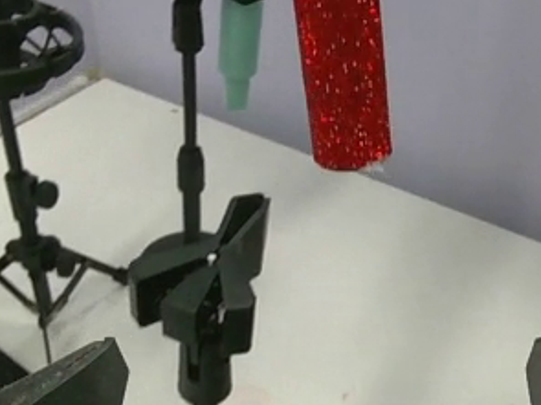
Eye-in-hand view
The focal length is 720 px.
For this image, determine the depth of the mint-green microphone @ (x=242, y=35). Roughly 23.0 in from the viewpoint.
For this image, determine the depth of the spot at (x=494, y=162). Roughly 33.0 in from the viewpoint.
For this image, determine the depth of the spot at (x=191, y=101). Roughly 23.9 in from the viewpoint.
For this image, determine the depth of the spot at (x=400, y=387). Roughly 24.6 in from the viewpoint.
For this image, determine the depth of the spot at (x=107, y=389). Roughly 5.6 in from the viewpoint.
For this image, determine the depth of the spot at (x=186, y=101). Roughly 23.8 in from the viewpoint.
